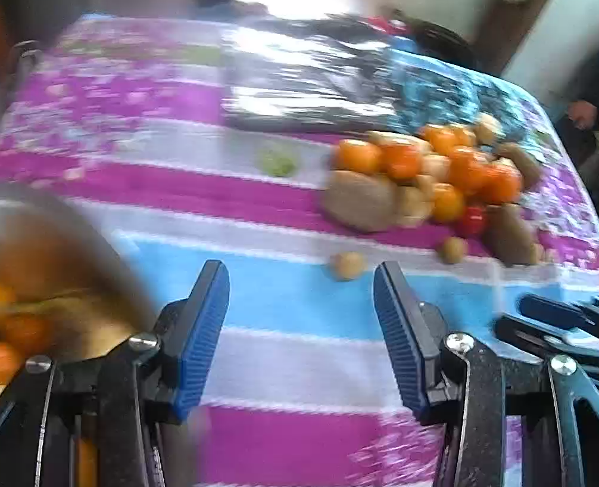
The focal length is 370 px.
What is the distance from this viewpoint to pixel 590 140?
3.677 ft

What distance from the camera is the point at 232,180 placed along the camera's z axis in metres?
0.319

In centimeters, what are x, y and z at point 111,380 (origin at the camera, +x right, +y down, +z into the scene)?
(-4.0, 3.1, 6.8)

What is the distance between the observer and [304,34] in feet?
1.405

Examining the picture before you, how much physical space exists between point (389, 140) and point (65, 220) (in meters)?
0.287

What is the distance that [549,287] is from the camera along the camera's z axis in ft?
1.076

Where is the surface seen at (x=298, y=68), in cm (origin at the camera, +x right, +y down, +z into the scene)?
(-0.1, -20.3, 39.3)

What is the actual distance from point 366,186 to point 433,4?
4.916 ft

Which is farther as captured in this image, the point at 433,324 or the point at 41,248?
the point at 41,248

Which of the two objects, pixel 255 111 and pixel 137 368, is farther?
pixel 255 111

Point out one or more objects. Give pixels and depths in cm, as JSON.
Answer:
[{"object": "striped tablecloth", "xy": [301, 377], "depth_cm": 25.6}]

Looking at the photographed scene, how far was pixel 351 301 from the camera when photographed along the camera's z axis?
290 millimetres

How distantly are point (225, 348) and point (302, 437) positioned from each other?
85 mm

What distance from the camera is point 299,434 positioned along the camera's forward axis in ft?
0.776

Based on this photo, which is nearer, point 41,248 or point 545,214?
point 41,248

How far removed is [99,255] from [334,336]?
17.7cm

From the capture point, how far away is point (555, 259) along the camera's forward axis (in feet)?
1.097

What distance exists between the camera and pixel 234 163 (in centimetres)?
32.8
